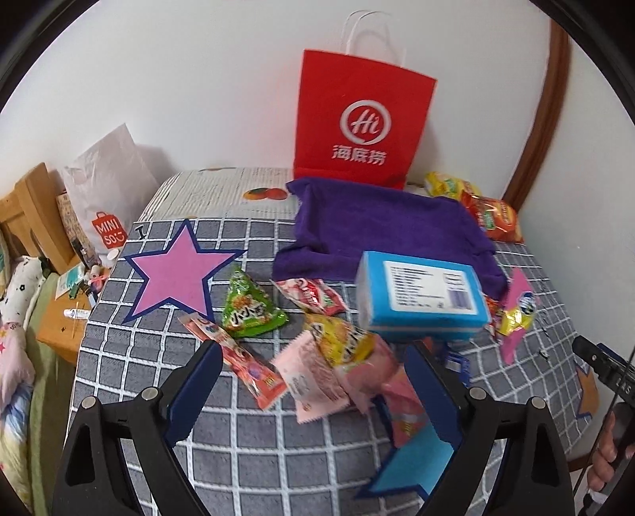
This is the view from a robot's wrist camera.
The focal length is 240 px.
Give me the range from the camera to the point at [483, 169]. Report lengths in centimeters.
53.7 cm.

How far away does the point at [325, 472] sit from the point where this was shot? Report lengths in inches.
6.4 in.

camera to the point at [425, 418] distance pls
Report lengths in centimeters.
17.4 cm.

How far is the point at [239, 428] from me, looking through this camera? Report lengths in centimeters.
18.4 cm.

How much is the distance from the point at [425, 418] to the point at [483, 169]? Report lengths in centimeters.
69.5 cm.

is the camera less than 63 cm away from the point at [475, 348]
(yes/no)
Yes.

